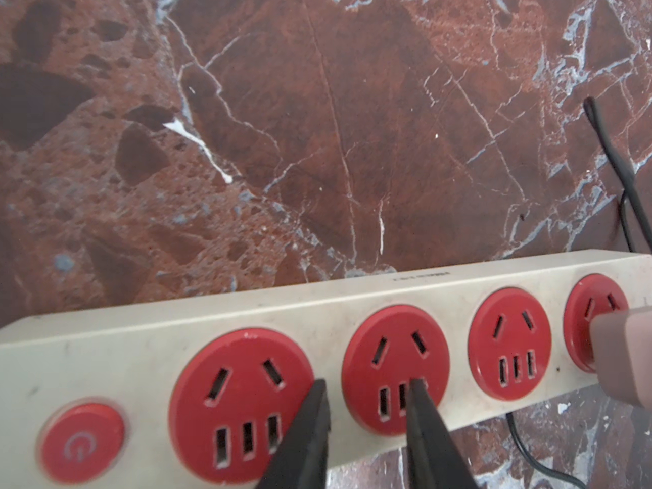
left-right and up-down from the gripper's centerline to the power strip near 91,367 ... 6.3 centimeters to the left; 2.1 centimeters up
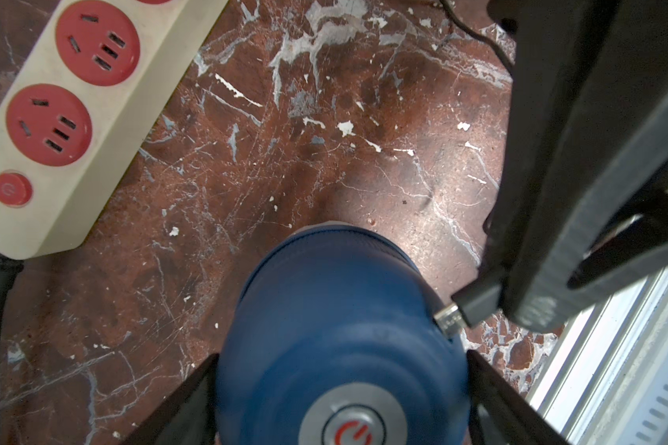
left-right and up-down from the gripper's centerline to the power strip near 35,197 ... 15.3 centimeters to the left; 3.6 centimeters up
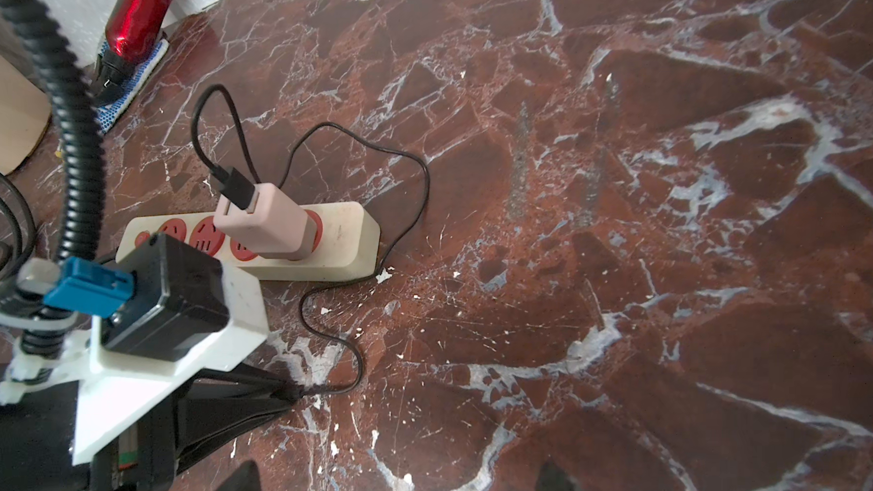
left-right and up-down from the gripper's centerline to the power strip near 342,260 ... 3.7 centimeters to the left; 0.4 centimeters up
